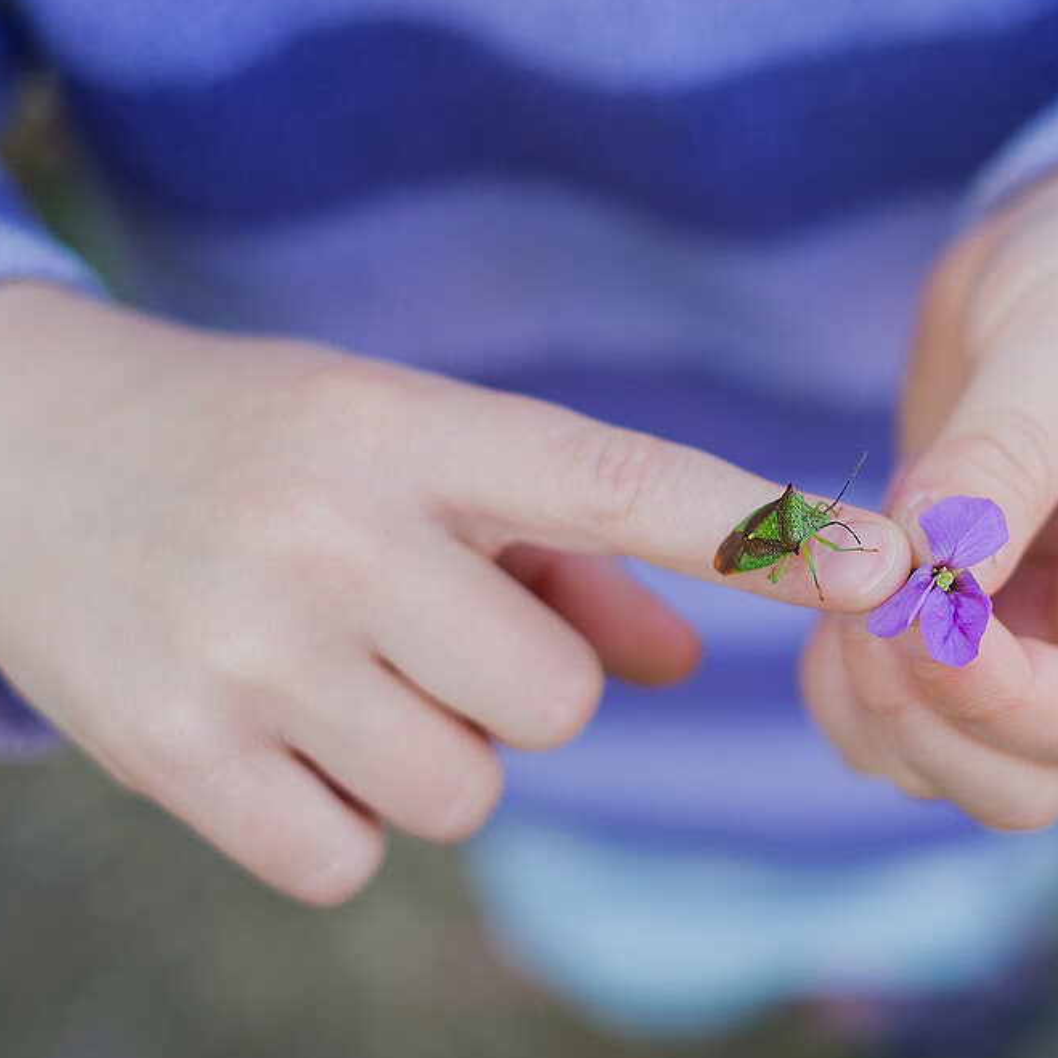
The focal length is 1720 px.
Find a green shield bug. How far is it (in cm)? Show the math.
Location: (785, 535)
Edge pixels: (712, 564), (864, 463)
Apparent size = √((864 − 712)² + (564 − 463)²) = 182 px
Real size ≈ 2.1 cm
Depth = focal length × real size / apparent size = 1720 × 2.1 / 182 = 19.8 cm
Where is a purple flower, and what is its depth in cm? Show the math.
Location: (948, 580)
Edge pixels: (927, 651), (976, 500)
Apparent size = √((976 − 927)² + (651 − 500)²) = 159 px
Real size ≈ 1.7 cm
Depth = focal length × real size / apparent size = 1720 × 1.7 / 159 = 18.4 cm
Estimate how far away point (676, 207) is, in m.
0.27
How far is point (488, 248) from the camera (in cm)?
28.4
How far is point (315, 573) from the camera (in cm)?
20.3
